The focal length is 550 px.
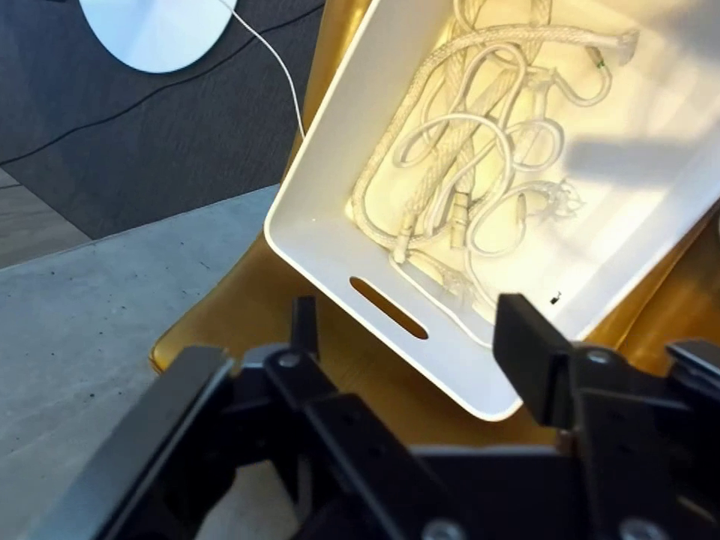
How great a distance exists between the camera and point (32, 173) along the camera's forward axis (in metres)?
1.826

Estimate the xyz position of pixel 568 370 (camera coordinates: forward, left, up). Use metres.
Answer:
(0.131, -0.047, -0.023)

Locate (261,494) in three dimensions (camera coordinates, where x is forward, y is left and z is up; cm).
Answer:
(62.3, 11.3, -25.8)

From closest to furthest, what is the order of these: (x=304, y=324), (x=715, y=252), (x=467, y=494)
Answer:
(x=467, y=494) → (x=304, y=324) → (x=715, y=252)

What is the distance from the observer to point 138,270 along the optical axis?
83.1cm

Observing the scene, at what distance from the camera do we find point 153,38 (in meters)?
1.503

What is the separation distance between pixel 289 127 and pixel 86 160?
0.751 m

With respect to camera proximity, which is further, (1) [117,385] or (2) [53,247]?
(2) [53,247]

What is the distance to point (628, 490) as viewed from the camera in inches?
3.11

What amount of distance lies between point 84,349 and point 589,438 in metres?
0.687

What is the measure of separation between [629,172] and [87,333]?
0.644 metres

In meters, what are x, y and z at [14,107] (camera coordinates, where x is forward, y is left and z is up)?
(1.774, 1.169, 0.551)

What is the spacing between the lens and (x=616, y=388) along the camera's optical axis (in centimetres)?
11.7

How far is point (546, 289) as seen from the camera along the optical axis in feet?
1.966

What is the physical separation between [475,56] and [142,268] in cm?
57.4

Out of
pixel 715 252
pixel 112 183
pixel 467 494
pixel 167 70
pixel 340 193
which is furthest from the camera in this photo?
pixel 112 183

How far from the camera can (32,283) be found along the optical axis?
27.65 inches

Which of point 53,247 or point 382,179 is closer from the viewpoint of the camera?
point 382,179

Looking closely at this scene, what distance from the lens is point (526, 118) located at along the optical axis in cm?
56.6

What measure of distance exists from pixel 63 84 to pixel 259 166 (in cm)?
74.6

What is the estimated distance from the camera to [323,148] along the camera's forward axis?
1.763 ft

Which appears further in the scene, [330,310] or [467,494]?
[330,310]

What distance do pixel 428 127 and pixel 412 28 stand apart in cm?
11.0
